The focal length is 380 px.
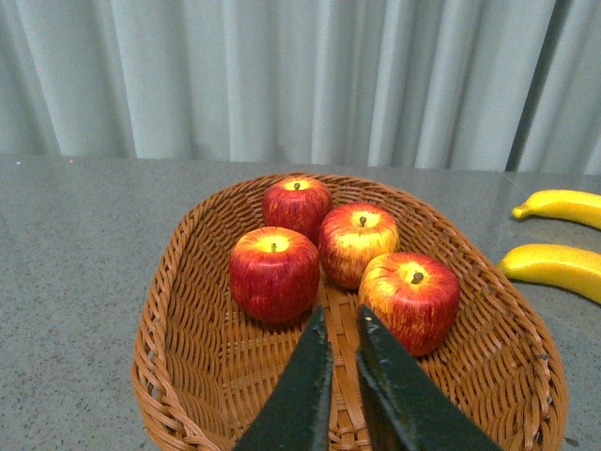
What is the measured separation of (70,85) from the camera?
613 millimetres

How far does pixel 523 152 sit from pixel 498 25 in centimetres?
21.5

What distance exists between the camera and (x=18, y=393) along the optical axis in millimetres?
249

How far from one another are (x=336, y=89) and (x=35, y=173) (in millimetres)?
500

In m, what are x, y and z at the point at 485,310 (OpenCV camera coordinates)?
(0.129, 0.055, 0.258)

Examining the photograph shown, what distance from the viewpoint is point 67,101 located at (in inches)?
24.41

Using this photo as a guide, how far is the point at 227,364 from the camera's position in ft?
0.865

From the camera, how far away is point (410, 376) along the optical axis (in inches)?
2.76

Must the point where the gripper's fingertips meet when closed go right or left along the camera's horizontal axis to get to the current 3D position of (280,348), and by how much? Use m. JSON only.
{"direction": "left", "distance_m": 0.024}

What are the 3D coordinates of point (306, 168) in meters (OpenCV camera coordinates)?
(0.011, -0.108, 0.647)

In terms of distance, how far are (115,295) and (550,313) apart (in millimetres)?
392

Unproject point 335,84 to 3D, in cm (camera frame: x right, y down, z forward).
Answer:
(5.7, -23.6, 59.9)

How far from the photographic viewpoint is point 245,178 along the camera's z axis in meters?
0.590

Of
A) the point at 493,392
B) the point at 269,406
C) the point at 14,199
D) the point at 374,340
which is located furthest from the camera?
the point at 14,199

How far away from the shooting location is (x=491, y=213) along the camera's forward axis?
504 millimetres

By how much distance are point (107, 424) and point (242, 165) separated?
470mm

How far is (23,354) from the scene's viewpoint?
277mm

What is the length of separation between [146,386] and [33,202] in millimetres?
441

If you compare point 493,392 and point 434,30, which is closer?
point 493,392

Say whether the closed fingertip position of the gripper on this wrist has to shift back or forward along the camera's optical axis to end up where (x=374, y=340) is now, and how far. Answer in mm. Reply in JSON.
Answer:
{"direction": "back", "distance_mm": 18}

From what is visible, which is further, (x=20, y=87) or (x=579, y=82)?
(x=20, y=87)

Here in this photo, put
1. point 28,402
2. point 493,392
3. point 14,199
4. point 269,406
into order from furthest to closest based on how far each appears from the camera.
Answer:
point 14,199
point 28,402
point 493,392
point 269,406

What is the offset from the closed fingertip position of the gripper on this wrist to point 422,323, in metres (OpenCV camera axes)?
(0.070, 0.038, 0.139)

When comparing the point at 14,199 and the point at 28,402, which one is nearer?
the point at 28,402

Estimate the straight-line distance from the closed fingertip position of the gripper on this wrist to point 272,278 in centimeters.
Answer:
15.7

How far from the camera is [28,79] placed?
2.089ft

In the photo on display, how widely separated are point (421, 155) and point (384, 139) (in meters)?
0.073
